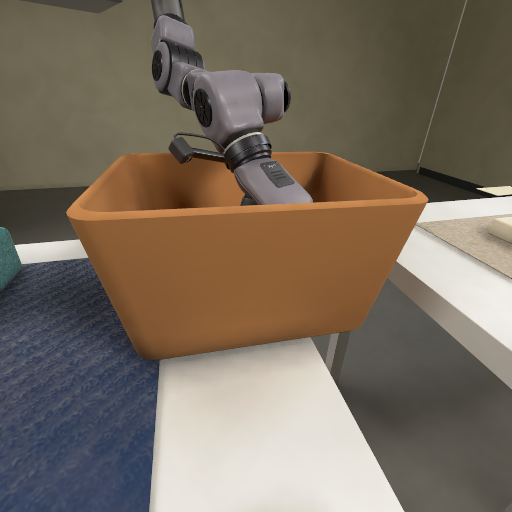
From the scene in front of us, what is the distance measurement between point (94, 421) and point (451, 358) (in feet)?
4.733

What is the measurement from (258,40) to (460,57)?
2.447 m

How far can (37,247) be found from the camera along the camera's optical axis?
1.966 feet

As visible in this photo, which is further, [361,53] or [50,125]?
[361,53]

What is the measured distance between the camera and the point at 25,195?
310.5 centimetres

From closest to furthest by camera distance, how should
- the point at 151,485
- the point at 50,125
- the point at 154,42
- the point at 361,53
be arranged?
the point at 151,485 → the point at 154,42 → the point at 50,125 → the point at 361,53

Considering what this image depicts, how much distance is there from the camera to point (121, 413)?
0.947 feet

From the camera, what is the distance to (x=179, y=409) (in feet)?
0.975

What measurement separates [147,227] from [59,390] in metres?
0.225

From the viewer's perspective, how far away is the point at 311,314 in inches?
13.93

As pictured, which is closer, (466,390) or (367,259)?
(367,259)

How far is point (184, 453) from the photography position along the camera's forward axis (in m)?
0.261

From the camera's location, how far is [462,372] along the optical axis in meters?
1.185

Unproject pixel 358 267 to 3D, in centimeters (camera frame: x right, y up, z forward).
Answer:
(11.8, -1.3, 32.2)

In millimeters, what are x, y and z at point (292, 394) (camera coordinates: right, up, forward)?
(41, -155, 313)

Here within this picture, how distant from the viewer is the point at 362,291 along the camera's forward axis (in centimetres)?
34.9

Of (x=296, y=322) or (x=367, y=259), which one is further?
(x=296, y=322)

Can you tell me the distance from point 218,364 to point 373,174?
32.3cm

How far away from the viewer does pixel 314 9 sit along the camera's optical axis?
3085 millimetres

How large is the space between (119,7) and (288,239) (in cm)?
367.9

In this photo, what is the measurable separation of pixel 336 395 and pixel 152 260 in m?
0.245

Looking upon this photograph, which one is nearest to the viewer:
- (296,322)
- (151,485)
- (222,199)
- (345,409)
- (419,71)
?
(151,485)

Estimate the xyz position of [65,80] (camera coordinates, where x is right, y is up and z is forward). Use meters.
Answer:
(-1.966, 1.811, 2.894)
